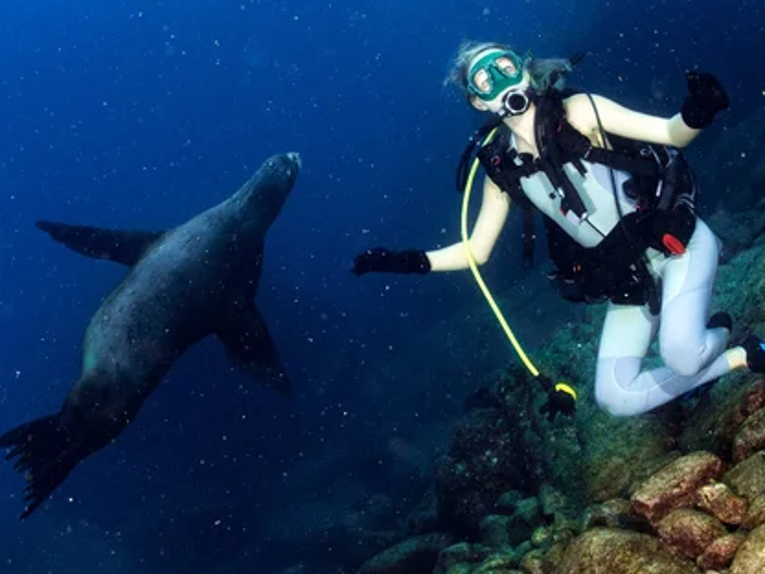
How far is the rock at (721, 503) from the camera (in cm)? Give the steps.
Edge pixels: (699, 488), (744, 517)
Actual size ≈ 26.2 cm
Size in the image = √((744 − 699)² + (517 − 488)²) = 54 px
Focal length ≈ 650 px
Depth = focal length × actual size ÷ size in the image = 650 × 26.2 ÷ 54 = 315.4 cm
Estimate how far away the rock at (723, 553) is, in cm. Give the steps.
Edge pixels: (736, 532), (706, 569)
Actual size ≈ 21.4 cm
Size in the image = √((736 − 706)² + (569 − 532)²) = 48 px
Depth = focal length × actual size ÷ size in the image = 650 × 21.4 ÷ 48 = 289.8 cm
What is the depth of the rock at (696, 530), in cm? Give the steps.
Edge pixels: (670, 546), (706, 513)
Actual size ≈ 23.1 cm
Size in the image = √((706 − 670)² + (546 − 513)²) = 49 px
Depth = focal length × actual size ÷ size in the image = 650 × 23.1 ÷ 49 = 306.4 cm
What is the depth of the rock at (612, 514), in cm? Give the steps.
Edge pixels: (582, 520), (641, 521)
Actual size ≈ 34.0 cm
Size in the image = √((641 − 582)² + (521 − 520)²) = 59 px
Depth = focal length × actual size ÷ size in the image = 650 × 34.0 ÷ 59 = 374.6 cm
